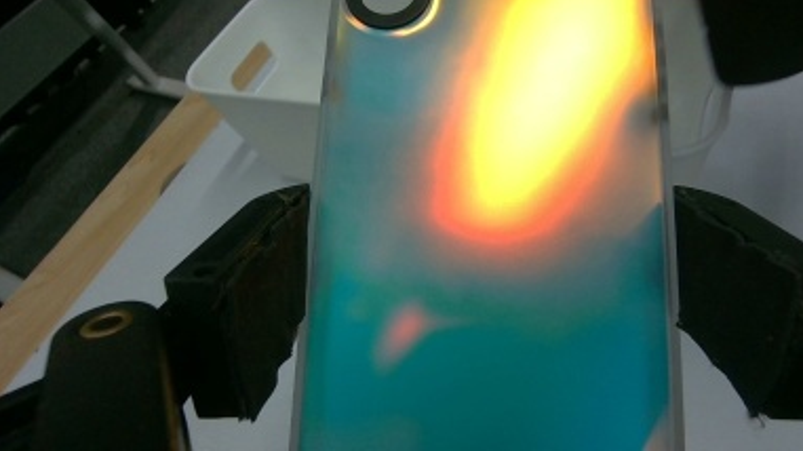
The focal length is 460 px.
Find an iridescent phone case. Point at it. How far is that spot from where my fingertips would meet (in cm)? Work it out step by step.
Where the fingertips would meet: pixel (483, 228), depth ≈ 11.4 cm
Iridescent phone case: pixel (483, 344), depth ≈ 7.8 cm
Forward = object depth - fingertip depth = 7.8 - 11.4 = -3.6 cm
Right of the fingertips ≈ -0.3 cm
Down from the fingertips ≈ 1.7 cm
Straight-line distance = √(forward² + right² + down²) = √((-3.6)² + (-0.3)² + 1.7²) = 4.0 cm
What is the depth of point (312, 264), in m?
0.082
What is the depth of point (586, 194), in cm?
8.3
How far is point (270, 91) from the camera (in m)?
0.318
